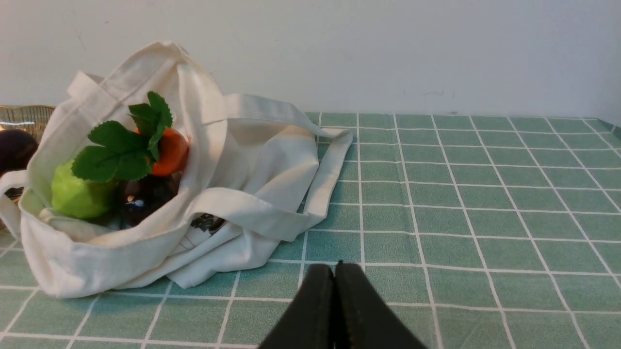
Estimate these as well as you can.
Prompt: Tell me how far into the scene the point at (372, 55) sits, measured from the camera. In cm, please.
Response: 53.2

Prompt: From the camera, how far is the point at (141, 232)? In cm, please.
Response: 29.6

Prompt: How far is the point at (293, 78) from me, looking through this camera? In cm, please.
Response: 55.3

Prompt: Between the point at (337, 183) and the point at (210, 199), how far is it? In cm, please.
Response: 16.8

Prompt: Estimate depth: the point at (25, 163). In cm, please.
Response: 41.1

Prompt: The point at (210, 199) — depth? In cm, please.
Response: 30.7

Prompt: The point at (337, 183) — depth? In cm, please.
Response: 44.4

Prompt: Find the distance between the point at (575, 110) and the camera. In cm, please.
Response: 56.8

